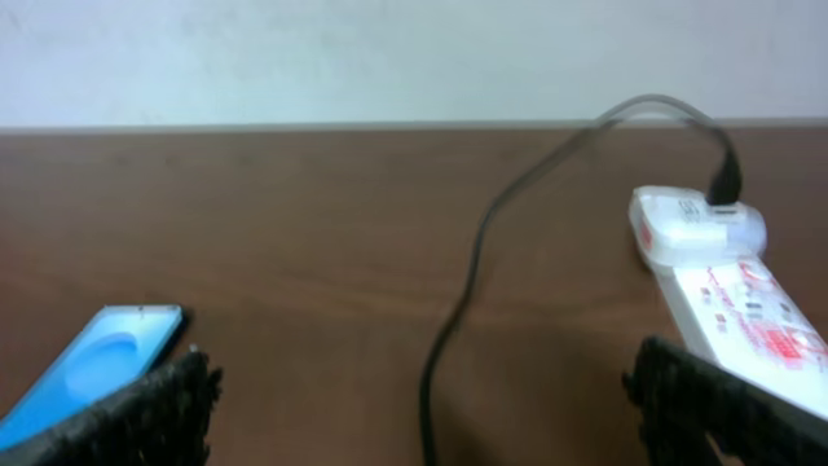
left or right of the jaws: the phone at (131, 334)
Left

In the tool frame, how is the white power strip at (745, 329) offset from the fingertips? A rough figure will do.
Right 190 millimetres, then down 78 millimetres, then forward 122 millimetres

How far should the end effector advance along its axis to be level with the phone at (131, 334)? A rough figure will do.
Approx. 164 millimetres

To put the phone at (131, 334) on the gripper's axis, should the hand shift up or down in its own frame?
Down

